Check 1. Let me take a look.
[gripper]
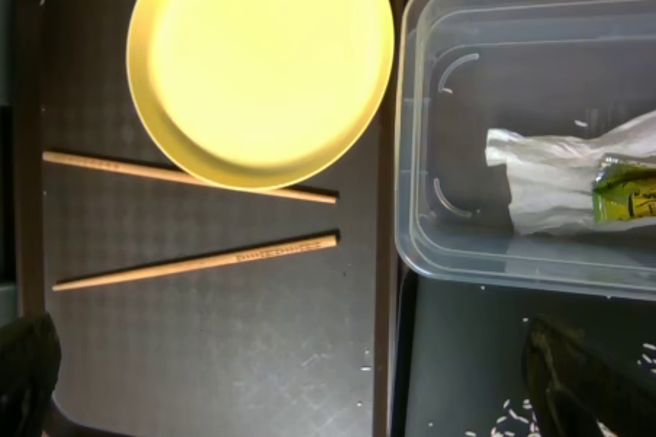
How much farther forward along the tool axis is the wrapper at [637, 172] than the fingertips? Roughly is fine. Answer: 0.16 m
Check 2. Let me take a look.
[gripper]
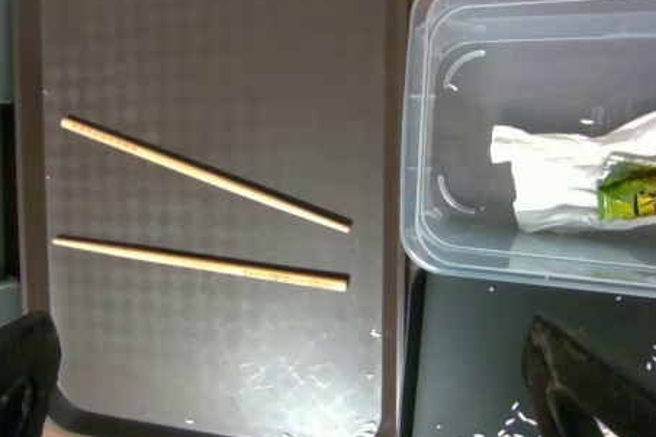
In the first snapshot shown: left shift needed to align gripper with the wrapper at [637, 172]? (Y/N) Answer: N
